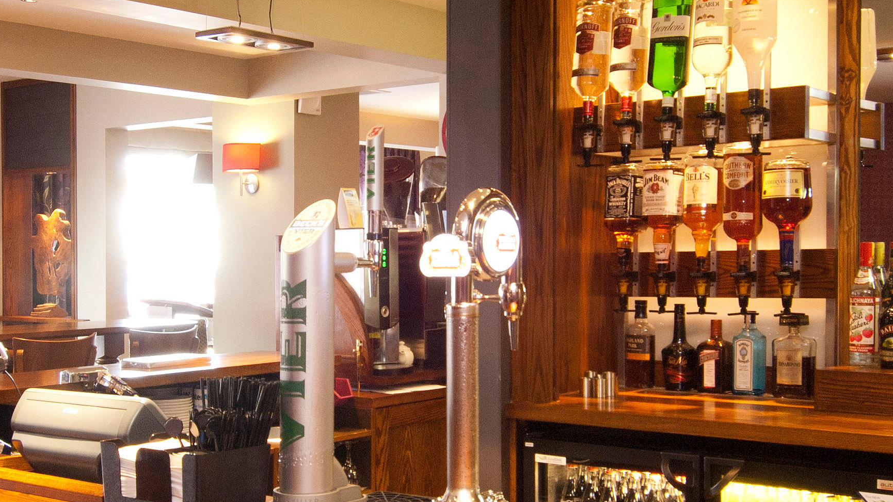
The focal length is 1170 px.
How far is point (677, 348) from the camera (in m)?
3.370
